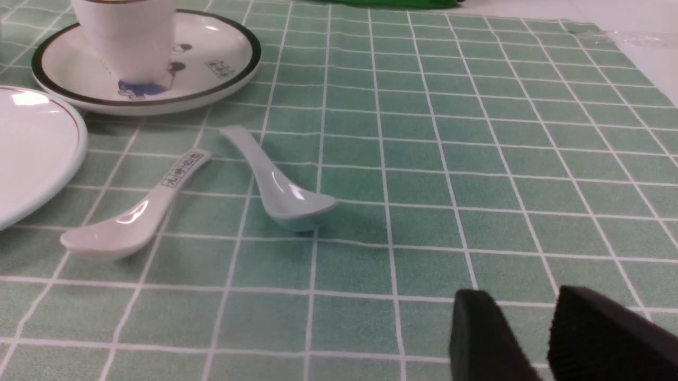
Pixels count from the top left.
[INFO] camera depth of the spot at (645, 74): 51.6 centimeters.
[INFO] depth to the spot at (659, 86): 49.9 centimeters.
[INFO] foreground pick, the spoon at (275, 182) vs the spot at (96, 264): The spot at (96, 264).
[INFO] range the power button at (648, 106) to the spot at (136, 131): No power button in this image.
